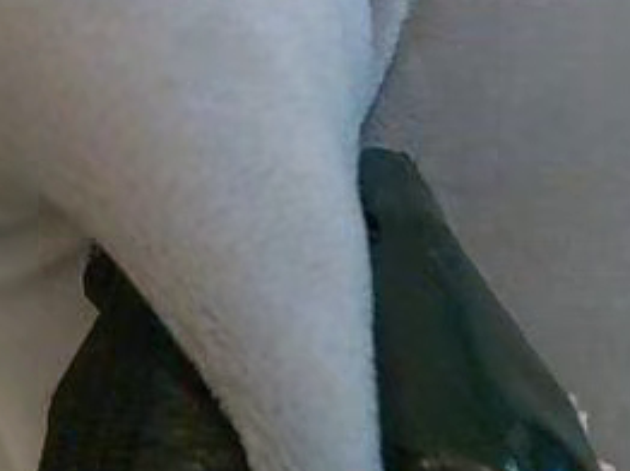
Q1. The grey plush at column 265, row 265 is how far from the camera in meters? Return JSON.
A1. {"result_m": 0.062}

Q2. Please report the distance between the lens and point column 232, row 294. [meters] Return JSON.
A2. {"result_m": 0.062}

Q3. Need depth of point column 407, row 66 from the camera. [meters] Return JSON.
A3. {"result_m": 0.107}

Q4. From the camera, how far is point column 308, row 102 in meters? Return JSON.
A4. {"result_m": 0.067}

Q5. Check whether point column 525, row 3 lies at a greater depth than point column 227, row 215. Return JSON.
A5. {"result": true}

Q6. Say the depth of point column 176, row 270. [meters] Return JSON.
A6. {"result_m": 0.062}

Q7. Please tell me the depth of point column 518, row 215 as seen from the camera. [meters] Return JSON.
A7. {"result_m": 0.107}

